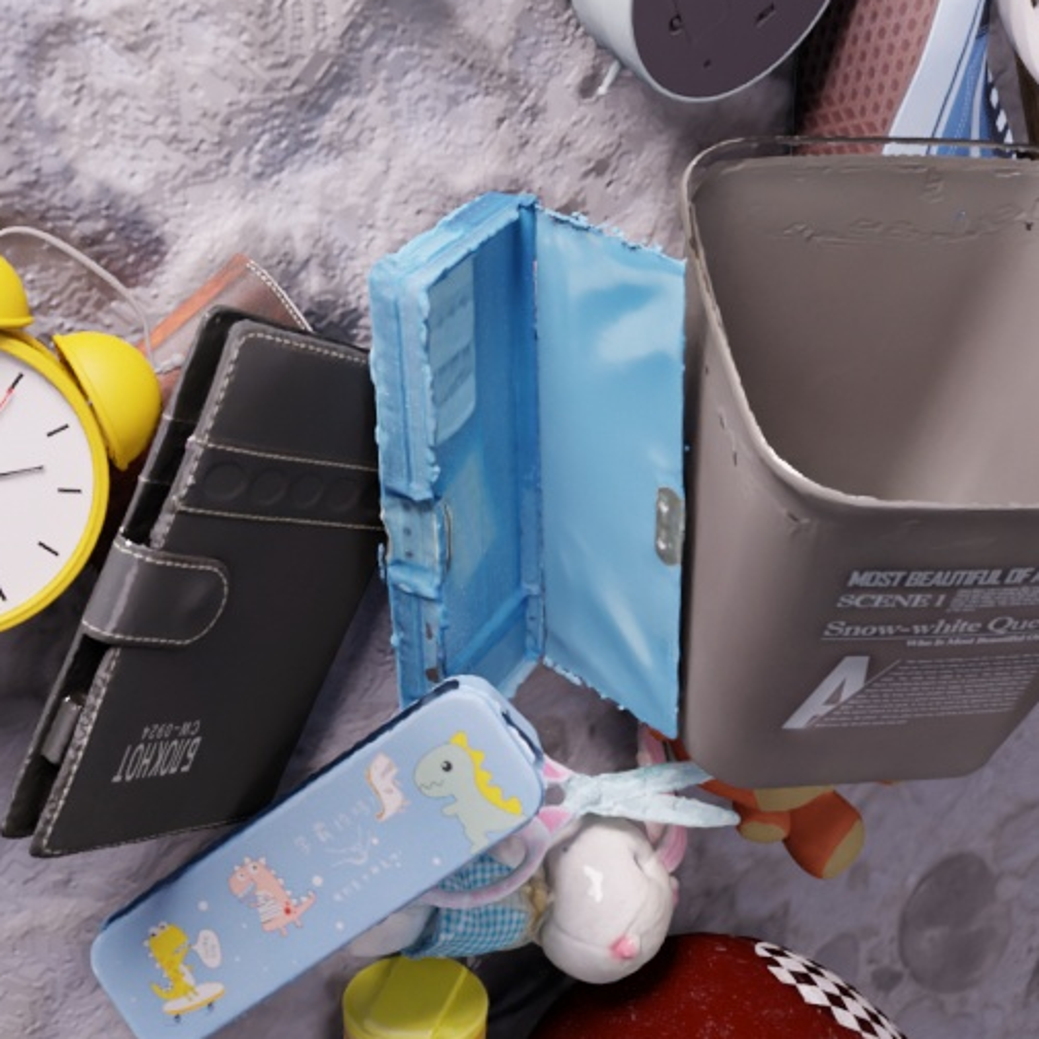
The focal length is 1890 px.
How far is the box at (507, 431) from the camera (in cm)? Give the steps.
Edges: (510, 194), (510, 693)
Actual size ≈ 20.0 cm
Apparent size = 693 − 194 = 499 px
Distance = focal length × actual size / apparent size = 1890 × 20.0 / 499 = 75.8 cm
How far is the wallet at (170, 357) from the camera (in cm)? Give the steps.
Edges: (309, 317), (110, 520)
Actual size ≈ 10.8 cm
Apparent size = √((309 − 110)² + (520 − 317)²) = 284 px
Distance = focal length × actual size / apparent size = 1890 × 10.8 / 284 = 71.9 cm
